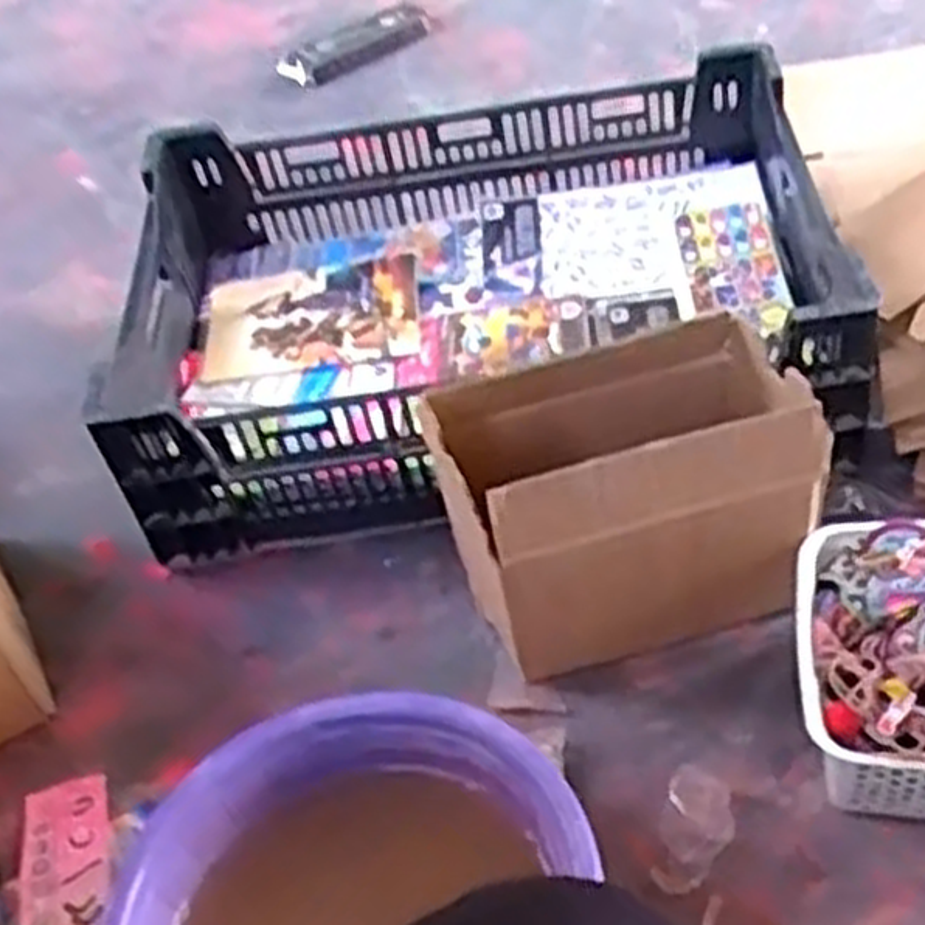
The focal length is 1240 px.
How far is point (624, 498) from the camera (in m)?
0.823
